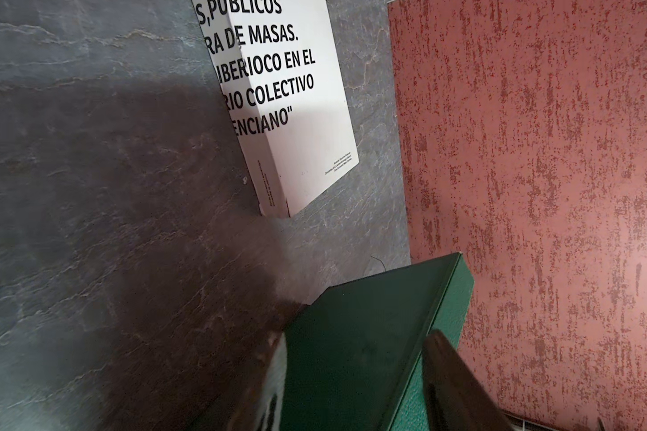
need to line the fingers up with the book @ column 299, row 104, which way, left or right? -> Left.
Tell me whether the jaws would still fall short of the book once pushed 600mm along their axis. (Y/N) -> N.
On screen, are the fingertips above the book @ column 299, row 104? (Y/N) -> N.
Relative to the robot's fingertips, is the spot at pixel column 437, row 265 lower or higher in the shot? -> Higher.
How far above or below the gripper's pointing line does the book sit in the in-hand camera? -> 5mm up.
